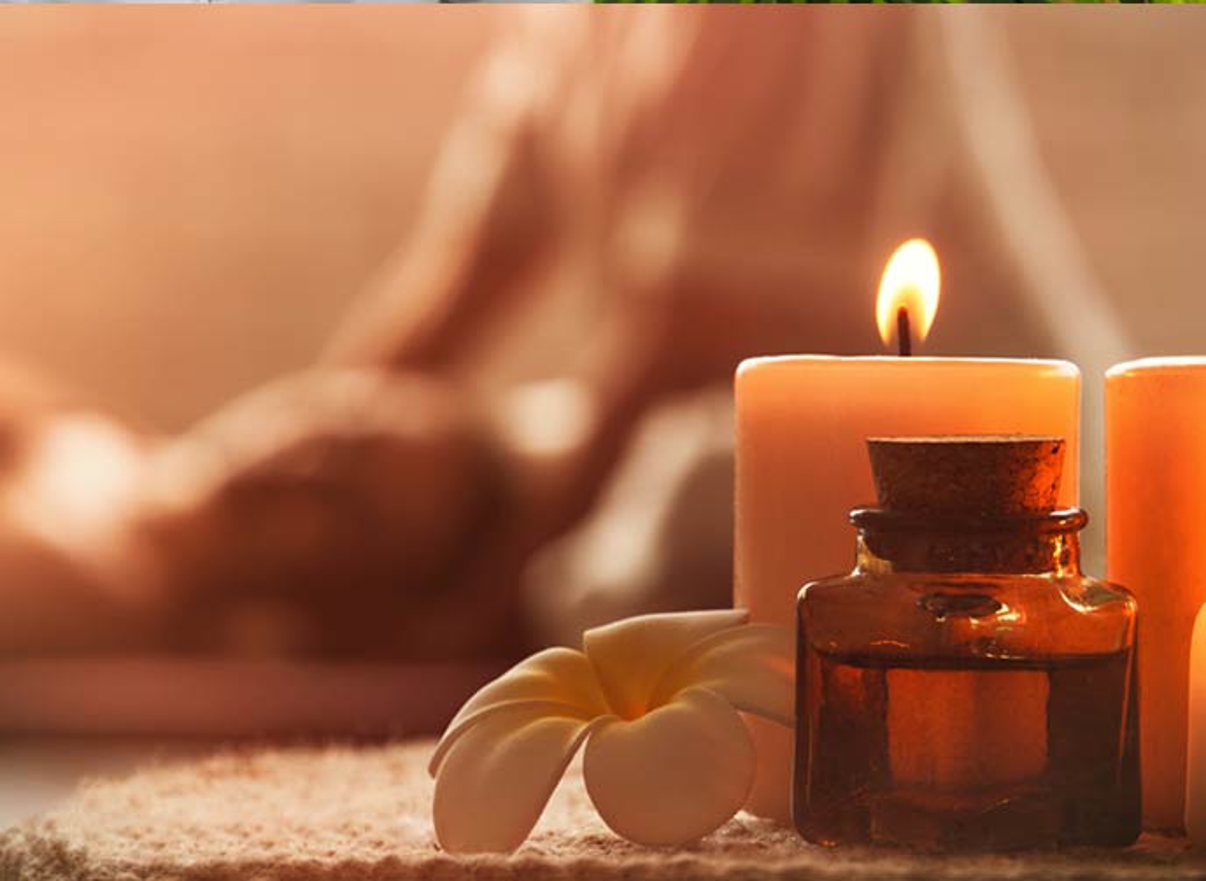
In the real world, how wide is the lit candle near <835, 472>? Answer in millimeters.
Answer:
70
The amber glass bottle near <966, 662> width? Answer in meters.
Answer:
0.059
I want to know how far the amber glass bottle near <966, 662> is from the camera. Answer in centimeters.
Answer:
39.4
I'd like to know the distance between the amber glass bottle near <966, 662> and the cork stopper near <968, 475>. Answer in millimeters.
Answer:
32
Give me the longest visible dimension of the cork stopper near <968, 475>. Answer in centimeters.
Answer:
3.3
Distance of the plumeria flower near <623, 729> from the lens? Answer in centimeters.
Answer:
40.0
